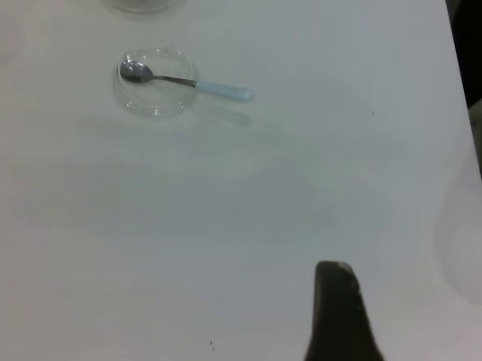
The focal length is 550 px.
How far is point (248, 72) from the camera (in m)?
0.58
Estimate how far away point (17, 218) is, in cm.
47.8
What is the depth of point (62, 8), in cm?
60.1
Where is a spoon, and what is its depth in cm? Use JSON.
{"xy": [133, 70], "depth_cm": 55.9}
